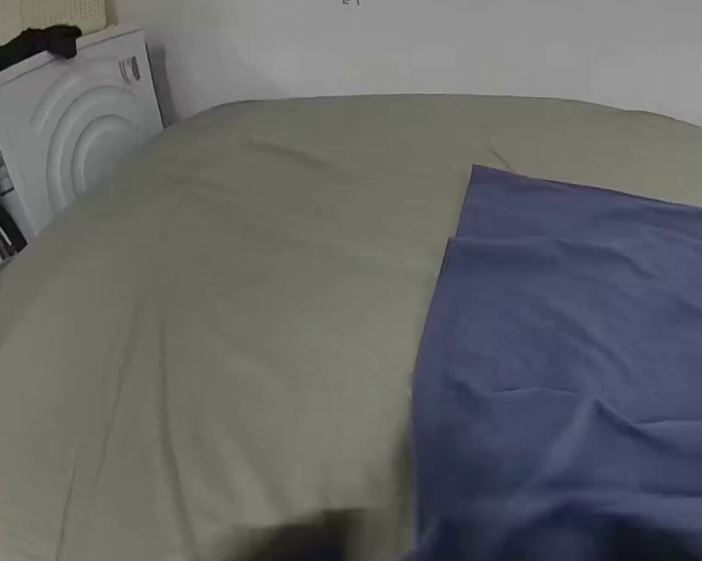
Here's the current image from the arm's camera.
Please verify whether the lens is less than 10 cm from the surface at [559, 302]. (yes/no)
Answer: no
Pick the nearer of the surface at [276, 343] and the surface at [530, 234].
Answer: surface at [276, 343]
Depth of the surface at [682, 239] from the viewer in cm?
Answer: 29.5
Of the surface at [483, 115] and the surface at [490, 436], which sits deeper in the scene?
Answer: surface at [483, 115]
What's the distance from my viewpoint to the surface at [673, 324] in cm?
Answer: 21.9
